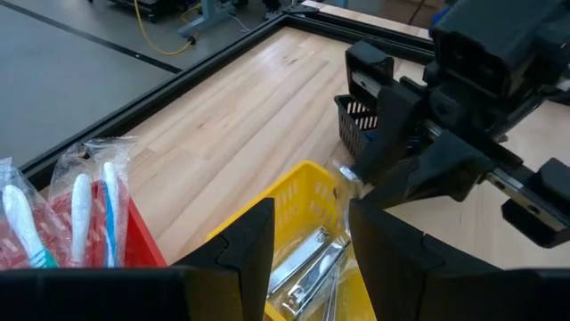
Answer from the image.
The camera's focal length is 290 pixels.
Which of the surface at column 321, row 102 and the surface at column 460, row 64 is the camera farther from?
The surface at column 321, row 102.
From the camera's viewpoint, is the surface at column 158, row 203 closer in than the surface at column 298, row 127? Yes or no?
Yes.
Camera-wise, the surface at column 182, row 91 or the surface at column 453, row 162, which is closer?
The surface at column 453, row 162.
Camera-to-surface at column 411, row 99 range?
7.5 in.
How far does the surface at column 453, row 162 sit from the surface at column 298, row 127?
8.8 in.
